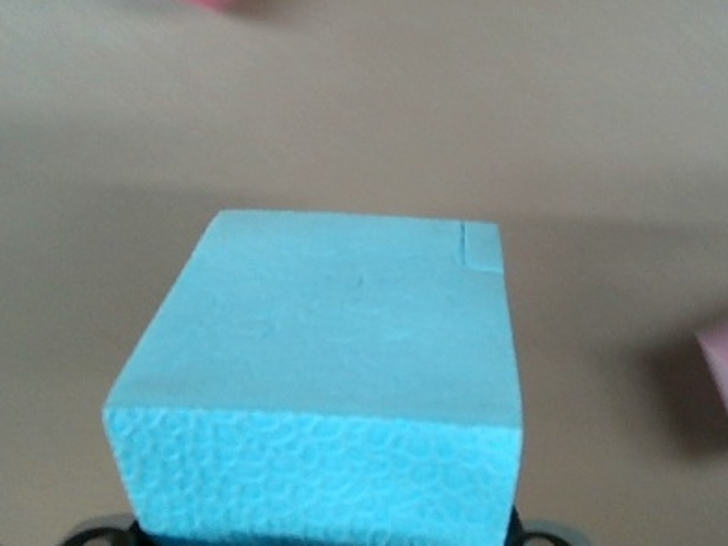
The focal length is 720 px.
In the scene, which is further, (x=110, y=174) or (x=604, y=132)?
(x=110, y=174)

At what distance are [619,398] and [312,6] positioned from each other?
0.692ft

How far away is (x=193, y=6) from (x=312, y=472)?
23.5cm

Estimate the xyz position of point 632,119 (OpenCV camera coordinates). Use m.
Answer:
(0.108, -0.062, 0.282)

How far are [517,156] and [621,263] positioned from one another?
0.063 meters

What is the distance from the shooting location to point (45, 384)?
336mm

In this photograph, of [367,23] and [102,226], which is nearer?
[367,23]

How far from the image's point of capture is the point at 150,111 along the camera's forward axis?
300mm

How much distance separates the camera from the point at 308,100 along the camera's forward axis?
29.2 cm

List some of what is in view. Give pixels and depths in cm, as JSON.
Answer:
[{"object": "blue block", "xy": [319, 400], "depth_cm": 10.2}]

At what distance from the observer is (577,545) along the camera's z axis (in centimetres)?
11.4

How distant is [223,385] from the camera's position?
4.13 inches

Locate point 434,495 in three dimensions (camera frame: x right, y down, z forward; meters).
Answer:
(0.010, 0.032, 0.106)

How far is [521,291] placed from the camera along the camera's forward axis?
30.4cm

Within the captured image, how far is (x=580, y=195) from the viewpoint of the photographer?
0.291 m

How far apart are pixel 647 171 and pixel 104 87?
0.745 feet

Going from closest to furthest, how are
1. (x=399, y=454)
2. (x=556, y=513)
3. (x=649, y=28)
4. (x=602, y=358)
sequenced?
(x=399, y=454)
(x=649, y=28)
(x=602, y=358)
(x=556, y=513)

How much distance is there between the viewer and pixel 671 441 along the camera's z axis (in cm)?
31.5
